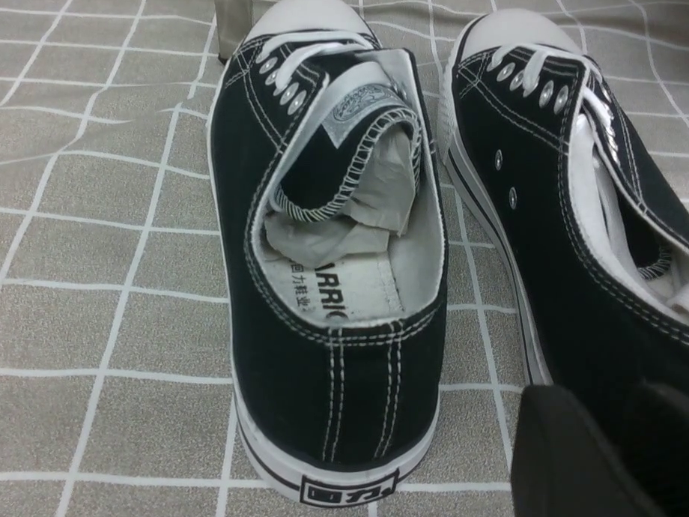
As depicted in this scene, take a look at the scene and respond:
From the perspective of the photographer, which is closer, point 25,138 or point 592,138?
point 592,138

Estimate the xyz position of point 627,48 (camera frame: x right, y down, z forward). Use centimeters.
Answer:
(18.4, -13.7, 44.7)

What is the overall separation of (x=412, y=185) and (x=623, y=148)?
0.077 meters

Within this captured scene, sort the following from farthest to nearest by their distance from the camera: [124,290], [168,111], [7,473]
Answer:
1. [168,111]
2. [124,290]
3. [7,473]

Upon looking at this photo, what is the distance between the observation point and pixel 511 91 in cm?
28.0

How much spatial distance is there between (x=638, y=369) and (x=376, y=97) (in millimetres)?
126

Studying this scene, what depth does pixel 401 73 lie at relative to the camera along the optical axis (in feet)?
0.867

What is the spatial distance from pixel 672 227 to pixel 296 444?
0.482 feet

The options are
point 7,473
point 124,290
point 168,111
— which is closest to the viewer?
point 7,473

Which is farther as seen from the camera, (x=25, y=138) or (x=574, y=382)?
(x=25, y=138)

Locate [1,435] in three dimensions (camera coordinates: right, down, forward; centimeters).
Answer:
(-11.5, 5.9, 22.5)

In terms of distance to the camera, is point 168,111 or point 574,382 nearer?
point 574,382

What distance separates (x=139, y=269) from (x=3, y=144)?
11.1 cm

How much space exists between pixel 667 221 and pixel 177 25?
31.4cm

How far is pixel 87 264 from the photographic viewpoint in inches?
11.02

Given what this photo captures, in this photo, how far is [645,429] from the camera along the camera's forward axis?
105 mm

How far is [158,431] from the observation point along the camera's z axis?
0.759 feet

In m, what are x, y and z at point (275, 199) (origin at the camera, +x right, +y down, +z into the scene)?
(-0.025, -0.022, 0.249)

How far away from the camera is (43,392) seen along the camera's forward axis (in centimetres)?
23.7

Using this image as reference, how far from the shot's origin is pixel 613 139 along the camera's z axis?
248 millimetres

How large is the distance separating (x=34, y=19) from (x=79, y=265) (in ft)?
0.721

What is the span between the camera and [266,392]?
0.200 meters

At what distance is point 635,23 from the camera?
1.543ft
